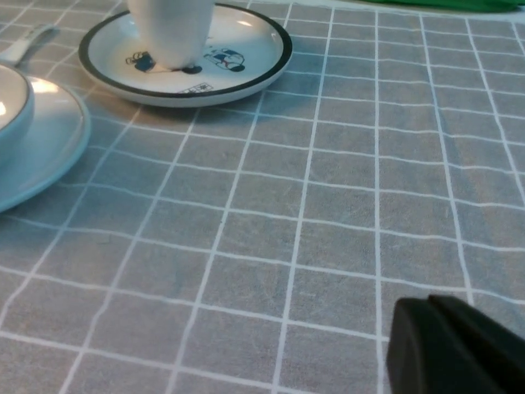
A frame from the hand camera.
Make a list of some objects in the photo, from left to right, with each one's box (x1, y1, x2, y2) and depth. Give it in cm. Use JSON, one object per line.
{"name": "white plate with black rim", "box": [79, 4, 293, 107], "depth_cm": 48.0}
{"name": "white cup", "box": [127, 0, 215, 69], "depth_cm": 41.8}

